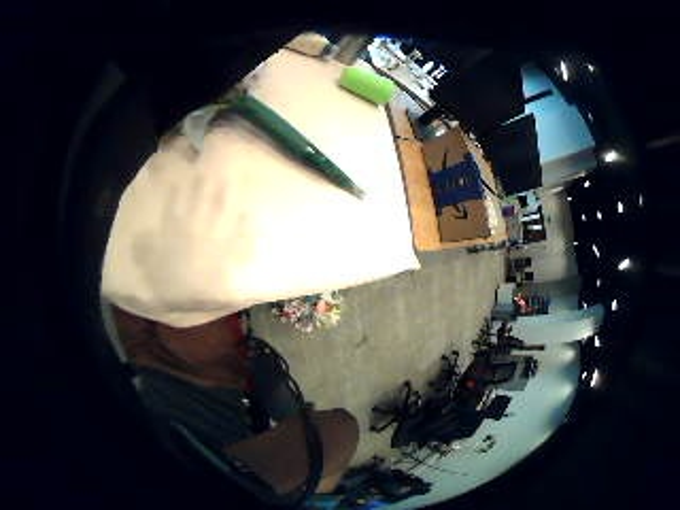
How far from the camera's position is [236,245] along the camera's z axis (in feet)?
0.587

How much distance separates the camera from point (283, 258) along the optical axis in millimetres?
206

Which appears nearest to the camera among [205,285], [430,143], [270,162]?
[205,285]

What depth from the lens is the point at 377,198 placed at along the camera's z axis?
0.302m

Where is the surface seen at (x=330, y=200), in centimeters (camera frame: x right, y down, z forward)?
(-2.0, -4.9, 25.0)

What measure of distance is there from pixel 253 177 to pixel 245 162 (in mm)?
26

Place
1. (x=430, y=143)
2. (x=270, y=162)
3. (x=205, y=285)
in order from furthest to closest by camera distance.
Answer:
1. (x=430, y=143)
2. (x=270, y=162)
3. (x=205, y=285)

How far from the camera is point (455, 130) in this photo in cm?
38.0

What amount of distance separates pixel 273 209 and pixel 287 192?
1.28 inches

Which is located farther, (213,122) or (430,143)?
(430,143)

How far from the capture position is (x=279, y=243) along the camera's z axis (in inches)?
8.09

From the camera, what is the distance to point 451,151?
0.406 metres

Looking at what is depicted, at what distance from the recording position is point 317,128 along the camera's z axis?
0.846 feet

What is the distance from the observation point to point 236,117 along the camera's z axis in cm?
18.8

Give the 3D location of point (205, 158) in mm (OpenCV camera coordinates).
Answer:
(-185, -99, 164)

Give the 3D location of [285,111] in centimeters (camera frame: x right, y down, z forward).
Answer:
(-9.8, -20.6, 22.9)

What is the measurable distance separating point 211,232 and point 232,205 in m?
0.043

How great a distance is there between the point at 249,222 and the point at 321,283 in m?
0.129

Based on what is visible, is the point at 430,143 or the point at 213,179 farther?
the point at 430,143

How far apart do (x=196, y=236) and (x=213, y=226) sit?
26 millimetres

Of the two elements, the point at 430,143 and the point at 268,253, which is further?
the point at 430,143

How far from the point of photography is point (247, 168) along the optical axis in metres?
0.193

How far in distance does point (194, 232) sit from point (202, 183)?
6.3 centimetres
